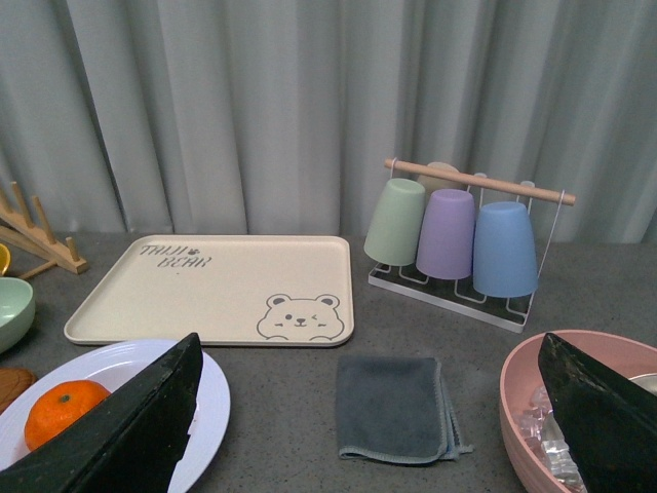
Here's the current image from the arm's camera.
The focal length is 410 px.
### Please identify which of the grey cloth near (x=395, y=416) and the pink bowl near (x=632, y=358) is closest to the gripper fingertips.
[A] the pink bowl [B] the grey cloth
[B] the grey cloth

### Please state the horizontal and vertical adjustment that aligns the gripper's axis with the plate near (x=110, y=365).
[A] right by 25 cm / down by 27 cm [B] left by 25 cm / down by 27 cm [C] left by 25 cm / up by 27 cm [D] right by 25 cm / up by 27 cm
[B] left by 25 cm / down by 27 cm

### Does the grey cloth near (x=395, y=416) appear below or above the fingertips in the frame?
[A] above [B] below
[B] below

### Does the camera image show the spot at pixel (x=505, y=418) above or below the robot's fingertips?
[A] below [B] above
[A] below

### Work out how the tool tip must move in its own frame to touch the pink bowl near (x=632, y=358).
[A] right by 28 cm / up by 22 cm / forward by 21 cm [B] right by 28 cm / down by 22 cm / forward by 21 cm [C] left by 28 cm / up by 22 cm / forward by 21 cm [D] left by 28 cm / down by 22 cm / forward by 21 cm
[B] right by 28 cm / down by 22 cm / forward by 21 cm

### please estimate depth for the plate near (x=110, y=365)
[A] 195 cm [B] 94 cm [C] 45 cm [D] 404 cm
[C] 45 cm

